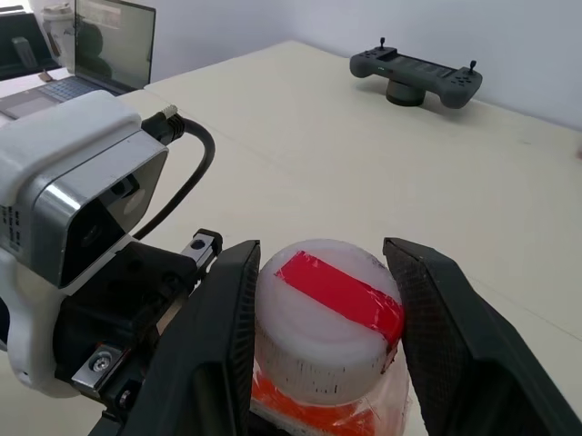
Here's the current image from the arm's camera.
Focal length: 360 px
real length of the red strip located at (350,297) (inches)	1.2
estimated depth of the red strip located at (350,297) (inches)	3.3
